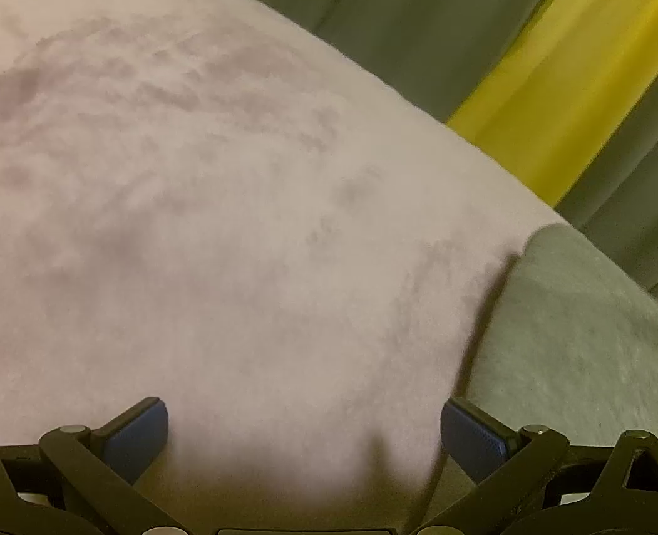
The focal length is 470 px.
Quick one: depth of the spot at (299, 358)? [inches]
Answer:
Its depth is about 9.0 in.
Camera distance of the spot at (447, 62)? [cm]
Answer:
Estimated at 96.1 cm.
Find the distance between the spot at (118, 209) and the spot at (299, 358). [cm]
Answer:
I get 12.1 cm.
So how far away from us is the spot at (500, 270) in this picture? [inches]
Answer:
The spot at (500, 270) sits about 13.5 in away.
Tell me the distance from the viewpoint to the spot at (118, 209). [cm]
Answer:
About 22.6 cm from the camera.
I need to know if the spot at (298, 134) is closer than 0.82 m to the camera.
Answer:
Yes
